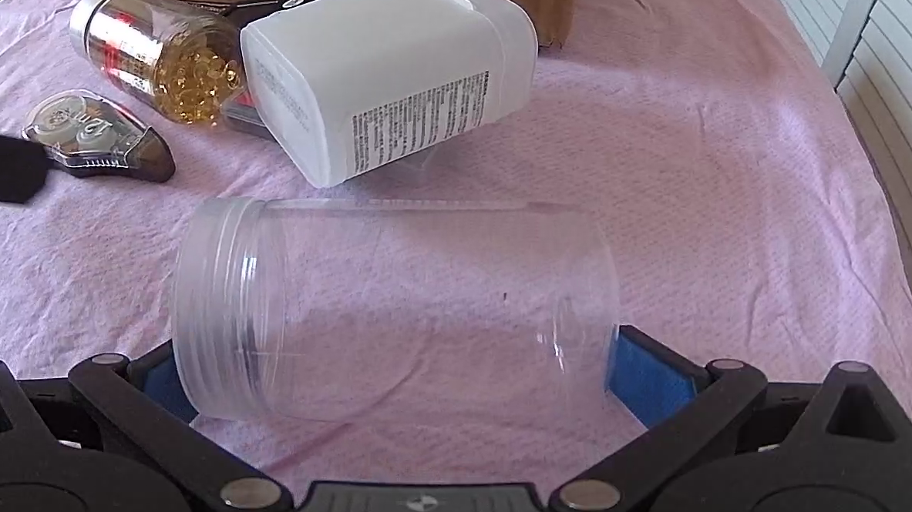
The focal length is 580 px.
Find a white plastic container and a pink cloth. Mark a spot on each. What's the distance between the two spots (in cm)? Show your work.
White plastic container: pixel (361, 78), depth ≈ 16.0 cm
Pink cloth: pixel (687, 116), depth ≈ 23.1 cm
Difference in the image plane ≈ 13.3 cm
Depth difference = 23.1 - 16.0 = 7.1 cm
Total distance = √(difference in the image plane² + depth difference²) = √(13.3² + 7.1²) = 15.1 cm
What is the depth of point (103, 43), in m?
0.208
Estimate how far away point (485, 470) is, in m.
0.127
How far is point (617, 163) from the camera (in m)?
0.209
